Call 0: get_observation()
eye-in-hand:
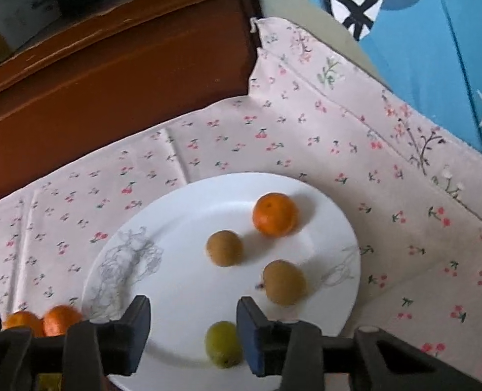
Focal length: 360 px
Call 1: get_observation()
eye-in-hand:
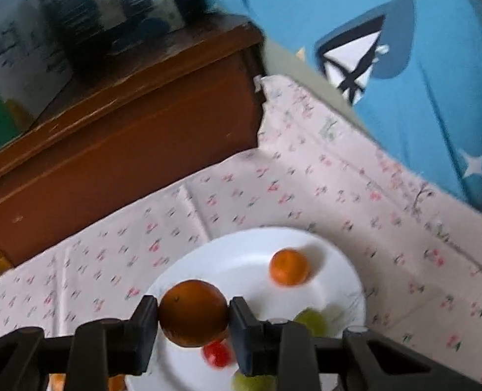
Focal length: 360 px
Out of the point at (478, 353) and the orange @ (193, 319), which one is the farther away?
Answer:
The point at (478, 353)
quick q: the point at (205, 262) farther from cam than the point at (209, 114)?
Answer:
No
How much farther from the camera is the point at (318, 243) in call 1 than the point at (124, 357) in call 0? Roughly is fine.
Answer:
9 inches
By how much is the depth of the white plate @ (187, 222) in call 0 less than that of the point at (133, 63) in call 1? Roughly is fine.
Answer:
6 inches
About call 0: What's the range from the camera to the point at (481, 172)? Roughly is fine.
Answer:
About 7 inches
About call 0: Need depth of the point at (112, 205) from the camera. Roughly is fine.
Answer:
About 14 inches
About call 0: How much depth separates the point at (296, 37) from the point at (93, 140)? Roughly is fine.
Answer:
About 4 inches
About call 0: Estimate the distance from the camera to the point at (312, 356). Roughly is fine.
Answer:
About 3 inches
